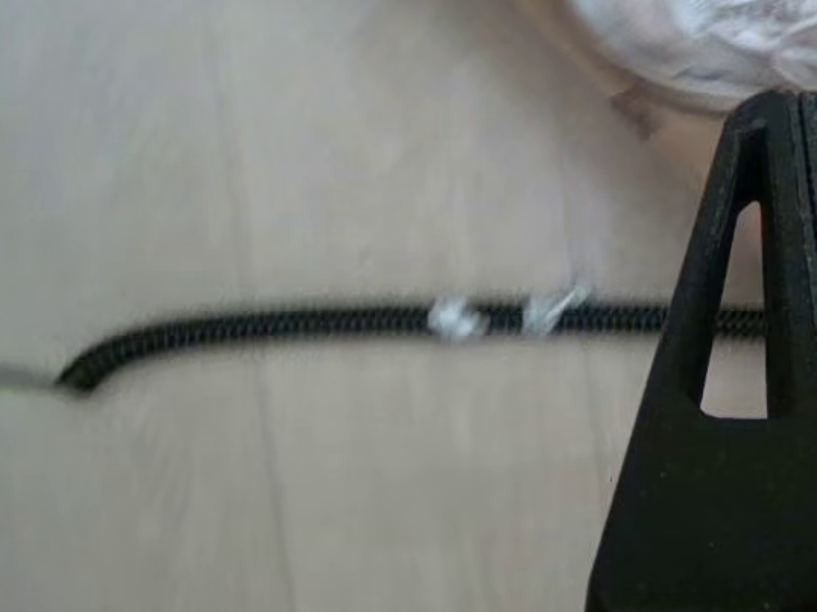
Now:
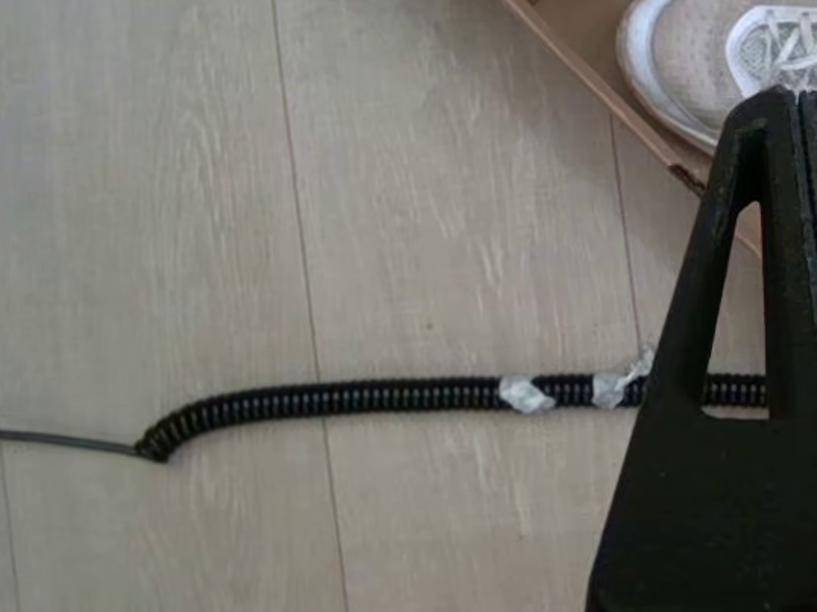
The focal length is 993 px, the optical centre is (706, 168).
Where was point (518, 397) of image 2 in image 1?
[448, 325]
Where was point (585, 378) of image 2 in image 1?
[517, 307]
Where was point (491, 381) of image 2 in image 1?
[423, 310]
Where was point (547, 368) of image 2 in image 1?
[479, 296]
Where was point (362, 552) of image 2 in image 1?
[295, 478]
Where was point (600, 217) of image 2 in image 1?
[539, 148]
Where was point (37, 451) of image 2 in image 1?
out of view
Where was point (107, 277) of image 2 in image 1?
[23, 200]
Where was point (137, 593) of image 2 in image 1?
[61, 520]
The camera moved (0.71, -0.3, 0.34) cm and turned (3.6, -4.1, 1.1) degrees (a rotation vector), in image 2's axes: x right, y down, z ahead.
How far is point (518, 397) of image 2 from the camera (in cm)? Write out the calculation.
Same point in image 1: (448, 325)
Lens distortion: small
Without the rotation = (448, 325) rotated by (-3.6, 4.1, -1.1) degrees = (524, 391)
Disparity in x = 524 - 518 = 6 px, too small to triangulate
Depth by eye ≈ 62.0 cm
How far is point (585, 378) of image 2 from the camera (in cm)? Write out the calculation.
Same point in image 1: (517, 307)
Lens distortion: small
Without the rotation = (517, 307) rotated by (-3.6, 4.1, -1.1) degrees = (591, 372)
Disparity in x = 591 - 585 = 6 px, too small to triangulate
Depth by eye ≈ 62.3 cm
